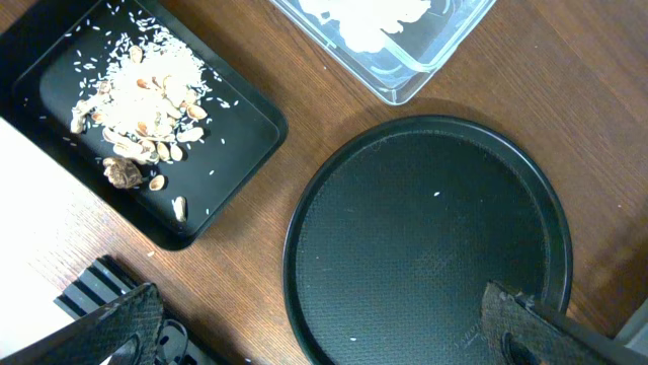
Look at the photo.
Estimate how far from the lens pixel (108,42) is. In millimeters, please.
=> 361 mm
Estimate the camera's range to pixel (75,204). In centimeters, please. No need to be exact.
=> 36 cm
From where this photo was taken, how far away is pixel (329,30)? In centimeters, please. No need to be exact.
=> 39 cm
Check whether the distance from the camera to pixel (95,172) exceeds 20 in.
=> no
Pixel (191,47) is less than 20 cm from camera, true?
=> no
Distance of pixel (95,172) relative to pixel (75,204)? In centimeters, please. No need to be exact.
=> 4 cm
